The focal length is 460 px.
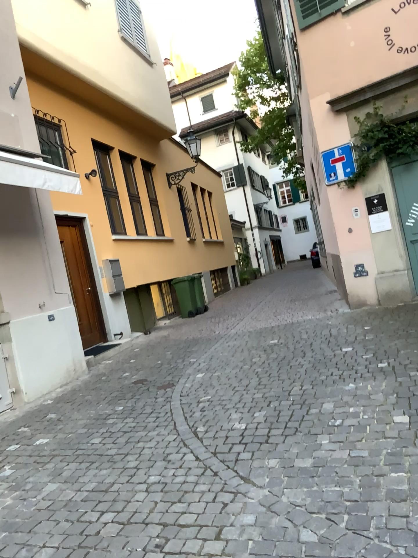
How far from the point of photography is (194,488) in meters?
2.77

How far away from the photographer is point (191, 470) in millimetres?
3006

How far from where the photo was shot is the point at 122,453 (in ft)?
11.4

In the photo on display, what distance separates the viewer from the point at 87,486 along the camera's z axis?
9.90ft

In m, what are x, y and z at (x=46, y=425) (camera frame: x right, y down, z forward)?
(-1.54, 1.44, 4.41)

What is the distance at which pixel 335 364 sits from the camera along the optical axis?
4.65 m

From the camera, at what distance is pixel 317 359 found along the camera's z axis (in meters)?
4.93

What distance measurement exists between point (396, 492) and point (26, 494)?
2.27 meters

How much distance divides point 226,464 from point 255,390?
4.62 feet

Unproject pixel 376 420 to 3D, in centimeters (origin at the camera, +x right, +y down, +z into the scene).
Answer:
(116, 101, 318)

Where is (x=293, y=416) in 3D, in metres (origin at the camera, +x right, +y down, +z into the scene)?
(0.66, 1.10, 3.56)

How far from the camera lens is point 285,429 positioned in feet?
11.0

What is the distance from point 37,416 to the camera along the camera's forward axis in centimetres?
473

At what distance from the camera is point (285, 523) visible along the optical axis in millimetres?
2266

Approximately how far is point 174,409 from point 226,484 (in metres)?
1.58
